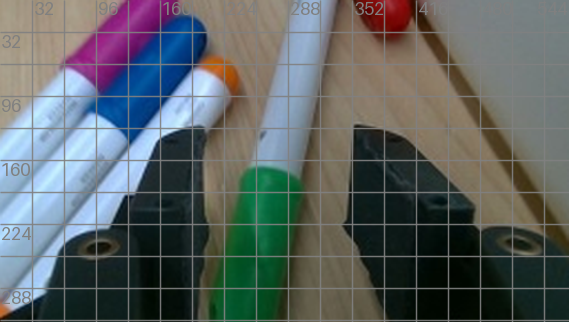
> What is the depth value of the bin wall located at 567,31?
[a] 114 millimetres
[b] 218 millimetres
a
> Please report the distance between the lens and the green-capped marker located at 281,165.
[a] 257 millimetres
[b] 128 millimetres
b
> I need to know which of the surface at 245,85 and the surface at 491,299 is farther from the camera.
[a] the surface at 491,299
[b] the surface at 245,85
b
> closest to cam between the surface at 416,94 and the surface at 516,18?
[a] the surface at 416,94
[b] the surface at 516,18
b
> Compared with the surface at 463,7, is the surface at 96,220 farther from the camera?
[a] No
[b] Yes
a
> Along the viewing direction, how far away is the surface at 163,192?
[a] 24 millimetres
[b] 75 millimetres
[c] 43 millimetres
b
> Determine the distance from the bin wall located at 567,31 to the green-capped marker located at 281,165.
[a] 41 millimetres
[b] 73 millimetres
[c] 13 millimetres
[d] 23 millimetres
b
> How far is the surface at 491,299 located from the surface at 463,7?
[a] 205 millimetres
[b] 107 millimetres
b
